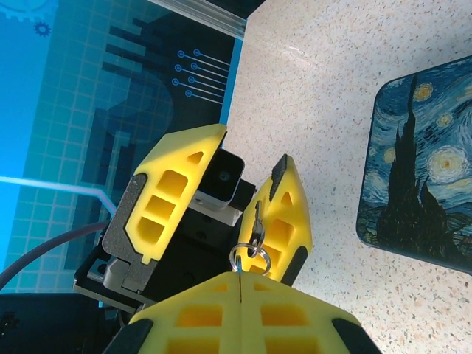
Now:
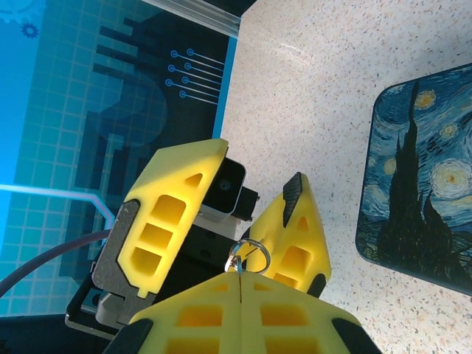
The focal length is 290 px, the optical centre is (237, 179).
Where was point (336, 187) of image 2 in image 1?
[338, 181]
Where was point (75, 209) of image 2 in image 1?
[81, 204]
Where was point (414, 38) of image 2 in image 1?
[414, 38]
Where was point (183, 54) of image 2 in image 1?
[189, 54]
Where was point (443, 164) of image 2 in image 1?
[439, 151]
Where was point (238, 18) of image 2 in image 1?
[244, 20]
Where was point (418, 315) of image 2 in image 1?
[415, 301]
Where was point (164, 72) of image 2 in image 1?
[171, 72]
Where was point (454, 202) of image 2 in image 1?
[449, 186]
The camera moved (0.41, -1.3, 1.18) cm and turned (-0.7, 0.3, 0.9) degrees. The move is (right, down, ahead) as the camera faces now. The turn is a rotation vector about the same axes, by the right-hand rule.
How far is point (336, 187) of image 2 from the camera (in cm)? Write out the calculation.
Match in image 1: (338, 181)
Lens distortion: small
Without the rotation = (338, 181) rotated by (0.7, -0.3, -0.9) degrees = (336, 176)
Parallax in y = 176 - 187 = -11 px
Pixels from centre = 176 - 179 = -3 px
Depth = (focal length * move down - pixels from centre * move ahead) / parallax = (290 * (-1.3) - (-3) * 1.18) / (-11) = (-377 - (-3.54)) / (-11) = -373.46 / (-11) = 34.0 cm
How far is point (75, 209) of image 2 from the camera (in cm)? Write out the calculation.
Match in image 1: (81, 204)
Lens distortion: small
Without the rotation = (81, 204) rotated by (0.7, -0.3, -0.9) degrees = (80, 203)
Parallax in y = 203 - 209 = -6 px, too small to triangulate
Estimated depth ~ 64.5 cm
